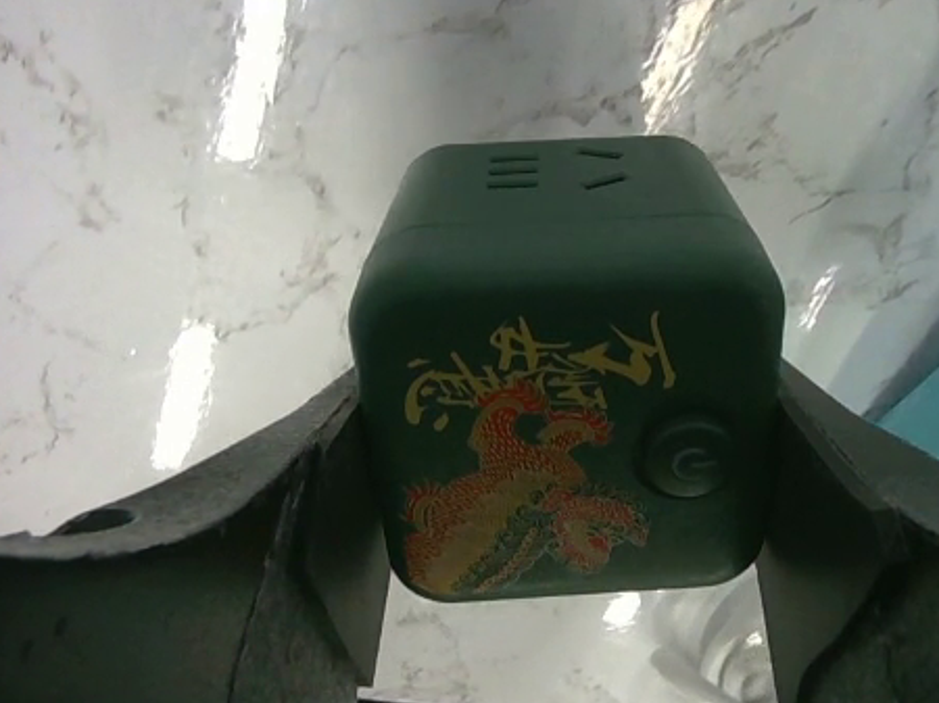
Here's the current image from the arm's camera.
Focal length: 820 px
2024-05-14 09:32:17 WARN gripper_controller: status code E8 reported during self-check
**Question:** Any idea how wide the dark green cube at pixel (566, 364) is? Roughly is fine. Don't use digits.
**Answer:** Fifty-five millimetres

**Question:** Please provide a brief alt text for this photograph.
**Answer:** Decorated green device between gripper jaws

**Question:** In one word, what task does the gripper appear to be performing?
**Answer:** Grasping

**Question:** Guess how far the dark green cube at pixel (566, 364) is from the lens. Roughly is fine. Don't use digits.
**Answer:** One hundred four millimetres

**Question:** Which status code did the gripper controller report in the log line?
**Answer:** Status code E8

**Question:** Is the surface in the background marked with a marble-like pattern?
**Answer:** Yes, the pale surface has grey, marble-like veining.

